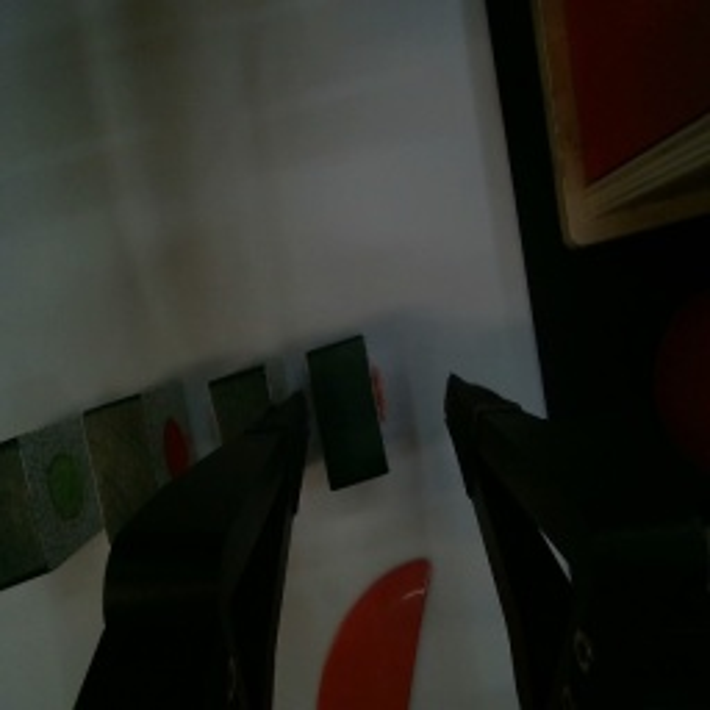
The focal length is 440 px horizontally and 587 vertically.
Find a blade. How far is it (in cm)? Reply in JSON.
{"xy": [375, 639], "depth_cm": 18.2}
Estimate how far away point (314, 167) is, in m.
0.178
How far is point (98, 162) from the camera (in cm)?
17.5
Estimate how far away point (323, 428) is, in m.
0.150
